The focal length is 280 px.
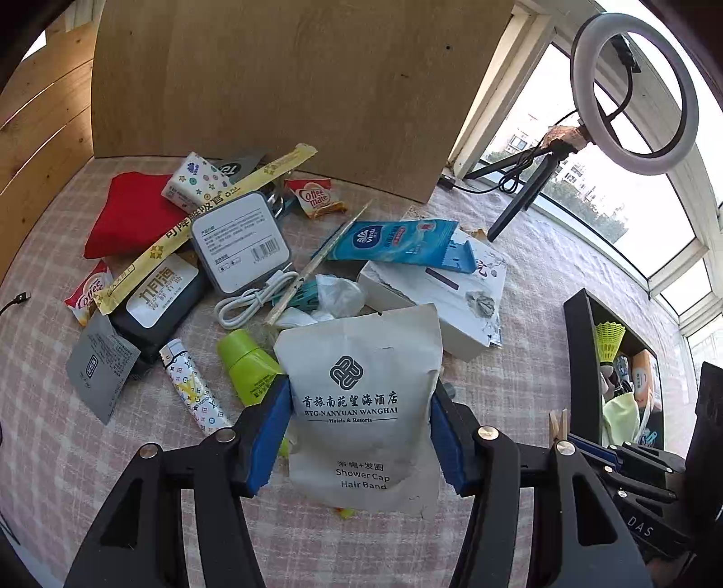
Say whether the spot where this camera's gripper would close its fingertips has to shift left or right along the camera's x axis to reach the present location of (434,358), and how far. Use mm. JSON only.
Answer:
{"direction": "right", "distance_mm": 30}

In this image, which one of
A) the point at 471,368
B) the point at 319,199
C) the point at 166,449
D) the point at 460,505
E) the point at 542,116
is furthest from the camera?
the point at 542,116

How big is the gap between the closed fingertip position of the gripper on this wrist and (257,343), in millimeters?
91

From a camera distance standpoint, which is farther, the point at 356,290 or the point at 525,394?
the point at 525,394

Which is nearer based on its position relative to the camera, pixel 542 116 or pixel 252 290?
pixel 252 290

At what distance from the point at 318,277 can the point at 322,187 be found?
0.515 feet

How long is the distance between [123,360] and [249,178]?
0.616ft

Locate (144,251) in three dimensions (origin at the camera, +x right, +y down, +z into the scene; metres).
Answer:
(-0.186, -0.048, 0.187)

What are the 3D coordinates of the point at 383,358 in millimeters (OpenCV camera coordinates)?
(10, 20, 107)

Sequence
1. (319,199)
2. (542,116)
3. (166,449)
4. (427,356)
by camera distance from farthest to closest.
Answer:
(542,116)
(319,199)
(166,449)
(427,356)

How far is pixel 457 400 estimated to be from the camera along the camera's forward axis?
0.223 metres

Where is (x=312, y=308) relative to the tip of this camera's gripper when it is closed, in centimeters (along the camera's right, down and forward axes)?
(-3.4, -3.4, 8.1)

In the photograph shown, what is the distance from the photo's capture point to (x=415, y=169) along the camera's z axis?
0.305 metres

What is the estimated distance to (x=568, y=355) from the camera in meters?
0.289

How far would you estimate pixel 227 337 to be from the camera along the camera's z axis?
0.176 meters

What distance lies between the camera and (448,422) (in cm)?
8.3

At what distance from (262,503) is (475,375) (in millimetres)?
211

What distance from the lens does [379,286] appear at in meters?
0.216

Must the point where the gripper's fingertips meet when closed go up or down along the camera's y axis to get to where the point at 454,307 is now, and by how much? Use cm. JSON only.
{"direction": "up", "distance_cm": 3.4}

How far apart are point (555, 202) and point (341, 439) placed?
2.054ft

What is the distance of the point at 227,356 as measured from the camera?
0.174m

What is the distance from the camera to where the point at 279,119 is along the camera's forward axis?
0.259 meters

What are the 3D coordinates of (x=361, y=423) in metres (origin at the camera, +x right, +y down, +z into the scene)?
(0.002, 0.047, 0.104)

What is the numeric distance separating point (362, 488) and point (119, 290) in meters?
0.220

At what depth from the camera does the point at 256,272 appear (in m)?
0.207

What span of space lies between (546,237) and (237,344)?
51.0 centimetres

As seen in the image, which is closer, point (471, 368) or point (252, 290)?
point (252, 290)
